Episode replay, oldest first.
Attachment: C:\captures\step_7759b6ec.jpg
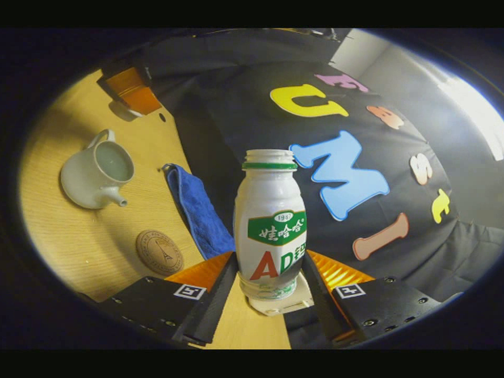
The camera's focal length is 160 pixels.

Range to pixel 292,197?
4.2in
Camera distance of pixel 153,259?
6.2in
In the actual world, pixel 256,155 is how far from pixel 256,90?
25.1in
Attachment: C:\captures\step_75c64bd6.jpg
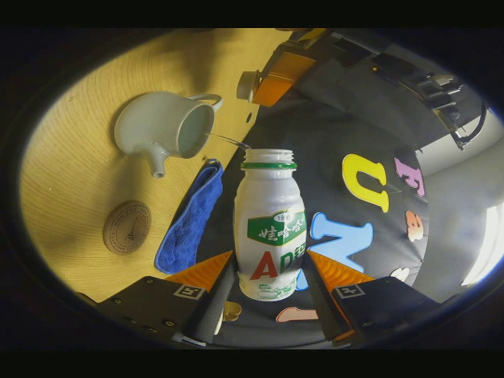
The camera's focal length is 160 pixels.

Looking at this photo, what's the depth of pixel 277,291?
4.4in
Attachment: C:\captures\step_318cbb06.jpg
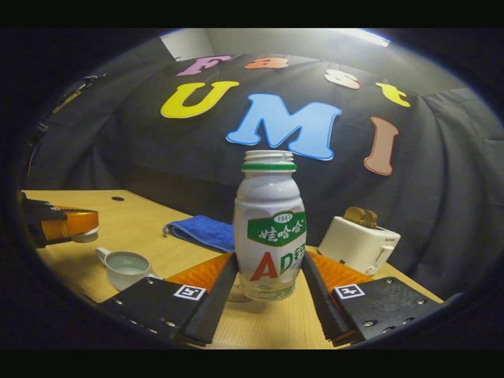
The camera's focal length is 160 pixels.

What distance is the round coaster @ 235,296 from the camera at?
7.3in
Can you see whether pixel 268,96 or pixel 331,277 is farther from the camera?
Pixel 268,96
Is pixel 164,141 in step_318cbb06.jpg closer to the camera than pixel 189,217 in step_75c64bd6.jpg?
Nope
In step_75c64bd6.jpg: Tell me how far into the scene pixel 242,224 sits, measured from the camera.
4.3in
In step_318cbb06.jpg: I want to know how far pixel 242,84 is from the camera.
20.7in
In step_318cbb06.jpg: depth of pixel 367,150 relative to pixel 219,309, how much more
15.5in
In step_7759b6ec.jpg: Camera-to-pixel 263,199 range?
4.1in
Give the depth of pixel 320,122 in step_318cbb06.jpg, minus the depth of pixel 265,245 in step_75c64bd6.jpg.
15.4in
